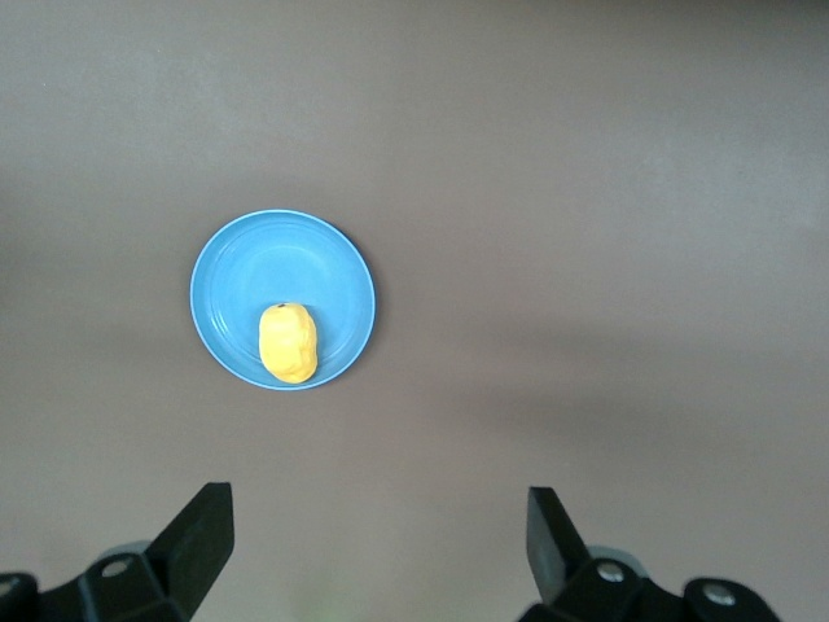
How long is the potato? Give it in inches. Digits only. 3.4
How wide must the gripper open to fit around the potato? Give it in inches. Digits only. 2.3
please estimate depth for the potato
Give it in inches. Digits only. 20.5
Between the potato located at column 288, row 345 and the plate located at column 259, row 267, what's the distance? Give it in inches. Digits only. 3.8
Tell me the distance between the camera and the plate. Give it in inches. Digits only. 21.6
